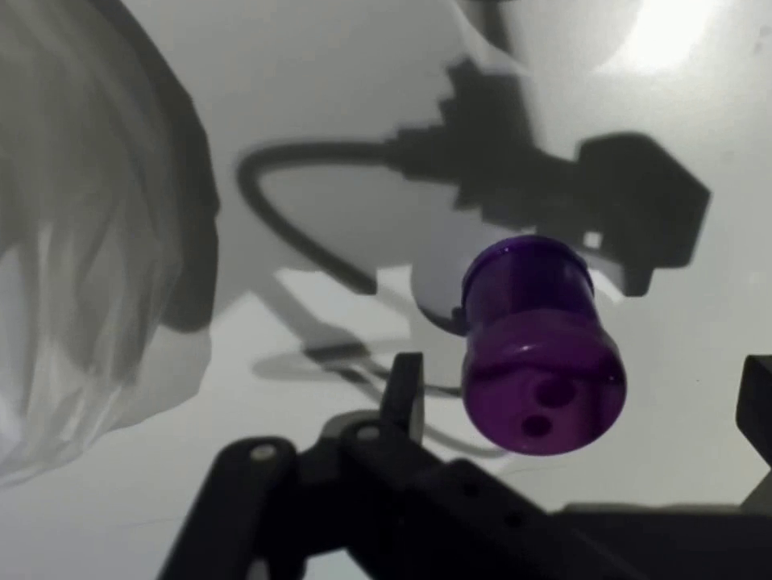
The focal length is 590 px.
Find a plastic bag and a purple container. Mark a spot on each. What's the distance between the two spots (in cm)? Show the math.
Plastic bag: at (67, 159), depth ≈ 15.2 cm
Purple container: at (543, 369), depth ≈ 14.9 cm
Gap across the image ≈ 13.3 cm
Depth gap = 15.2 - 14.9 = 0.3 cm
Straight-line distance = √(gap across the image² + depth gap²) = √(13.3² + 0.3²) = 13.3 cm
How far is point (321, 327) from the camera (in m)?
0.221
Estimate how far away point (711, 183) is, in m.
0.189
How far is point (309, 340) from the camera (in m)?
0.224
